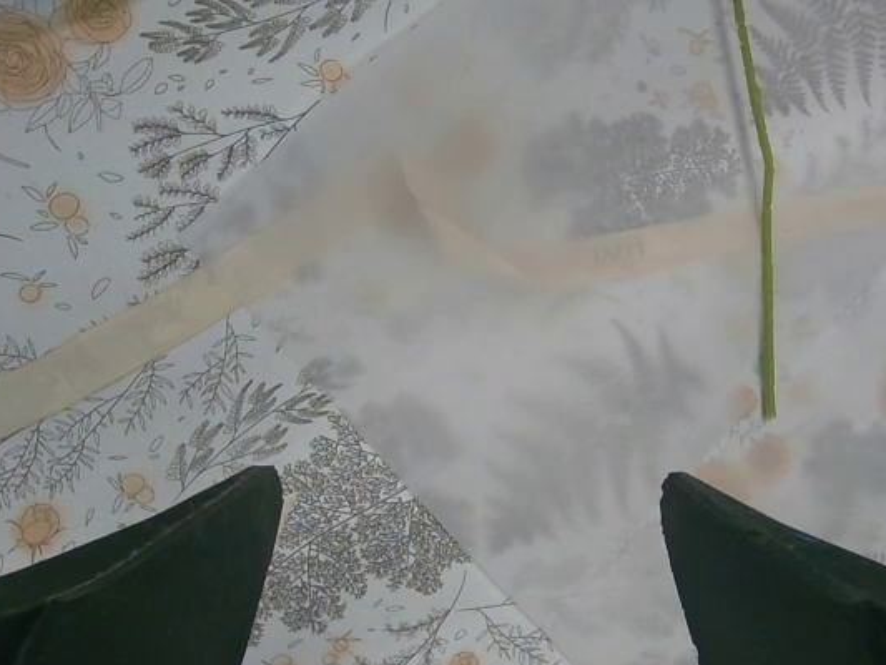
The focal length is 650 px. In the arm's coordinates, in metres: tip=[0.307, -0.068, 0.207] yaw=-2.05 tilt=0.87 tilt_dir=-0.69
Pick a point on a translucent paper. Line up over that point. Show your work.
Translucent paper: pixel (526, 311)
Where the gripper would land: (380, 429)
Offset right in the image ≈ 0.075 m
Offset up in the image ≈ 0.062 m
Image right, in the arm's axes = (cos(yaw), sin(yaw)) = (cos(-2.05), sin(-2.05)) = (-0.461, -0.887)
Image up, in the arm's axes = (-sin(yaw), cos(yaw)) = (0.887, -0.461)
Move = offset right × image right + offset up × image up = 0.075 × (-0.461, -0.887) + 0.062 × (0.887, -0.461) = (0.020, -0.095) m
New position = tip + move = (0.307, -0.068) + (0.020, -0.095) = (0.327, -0.163) m
Distance to move = √(0.020² + (-0.095)²) = 0.097 m
Already lined up (within 0.02 m)? 0.097 ≥ 0.02, so no
